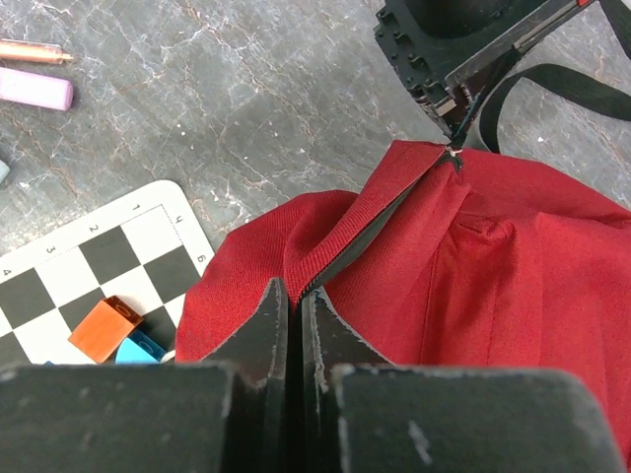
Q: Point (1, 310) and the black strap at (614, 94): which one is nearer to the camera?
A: Point (1, 310).
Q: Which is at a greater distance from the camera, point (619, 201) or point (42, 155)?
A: Point (619, 201).
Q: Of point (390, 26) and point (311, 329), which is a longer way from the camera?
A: Point (390, 26).
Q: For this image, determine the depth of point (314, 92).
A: About 0.371 meters.
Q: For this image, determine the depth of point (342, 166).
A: About 0.375 meters.
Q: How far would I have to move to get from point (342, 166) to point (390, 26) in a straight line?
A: About 0.148 meters.
